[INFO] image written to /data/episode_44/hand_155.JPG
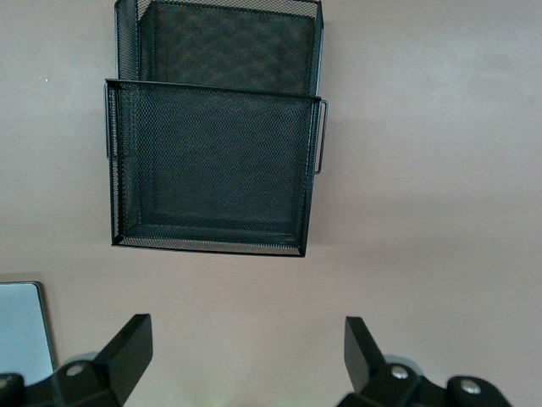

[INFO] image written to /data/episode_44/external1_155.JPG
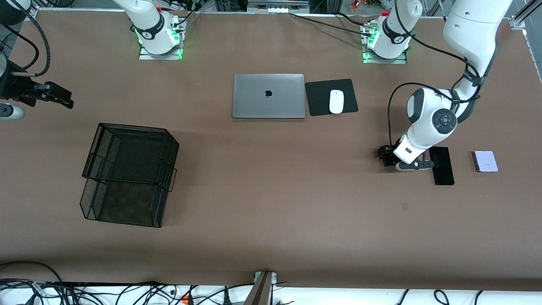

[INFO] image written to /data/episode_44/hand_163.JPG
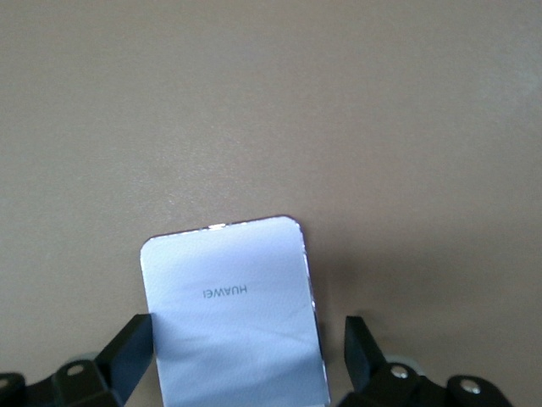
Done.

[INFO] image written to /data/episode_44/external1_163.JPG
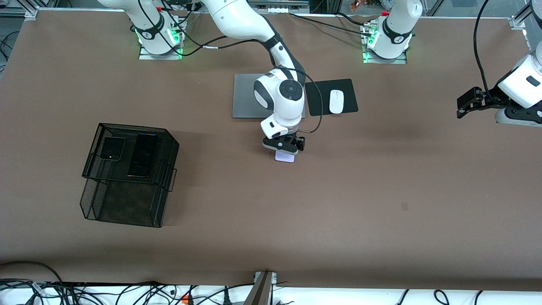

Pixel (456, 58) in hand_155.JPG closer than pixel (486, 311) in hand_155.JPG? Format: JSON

{"value": true}

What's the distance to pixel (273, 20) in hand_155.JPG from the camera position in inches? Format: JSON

{"value_in": 19.4}

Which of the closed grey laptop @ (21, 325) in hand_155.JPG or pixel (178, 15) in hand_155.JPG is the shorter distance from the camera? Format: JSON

{"value": "pixel (178, 15) in hand_155.JPG"}

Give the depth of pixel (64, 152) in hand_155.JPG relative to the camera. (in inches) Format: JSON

{"value_in": 20.7}

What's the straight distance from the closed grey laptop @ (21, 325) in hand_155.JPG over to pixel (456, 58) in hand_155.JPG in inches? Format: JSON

{"value_in": 34.4}

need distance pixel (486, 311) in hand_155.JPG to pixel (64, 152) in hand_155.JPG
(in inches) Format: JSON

{"value_in": 31.6}

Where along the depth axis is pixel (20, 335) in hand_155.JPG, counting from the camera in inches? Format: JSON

{"value_in": 23.1}

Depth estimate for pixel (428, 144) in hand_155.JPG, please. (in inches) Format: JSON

{"value_in": 21.5}

